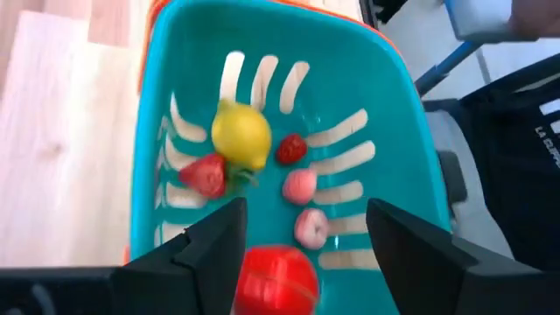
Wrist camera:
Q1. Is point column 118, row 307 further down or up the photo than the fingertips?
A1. Point column 118, row 307 is further down in the photo.

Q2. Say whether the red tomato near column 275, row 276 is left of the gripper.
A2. Yes

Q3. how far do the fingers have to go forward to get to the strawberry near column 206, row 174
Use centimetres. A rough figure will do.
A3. Approximately 9 cm.

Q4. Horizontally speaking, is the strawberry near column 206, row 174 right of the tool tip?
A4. No

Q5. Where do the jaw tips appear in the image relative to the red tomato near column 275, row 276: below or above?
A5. The jaw tips appear above the red tomato near column 275, row 276 in the image.

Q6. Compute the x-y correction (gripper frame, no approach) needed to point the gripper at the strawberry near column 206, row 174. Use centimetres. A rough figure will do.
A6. To center the strawberry near column 206, row 174 on the tool axis, the gripper moves 6 cm left and 2 cm down.

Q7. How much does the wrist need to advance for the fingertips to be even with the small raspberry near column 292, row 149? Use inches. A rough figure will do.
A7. Still 5 in.

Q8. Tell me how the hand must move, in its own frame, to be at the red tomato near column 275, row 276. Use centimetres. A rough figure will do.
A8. Shift 1 cm left, 7 cm down and 4 cm forward.

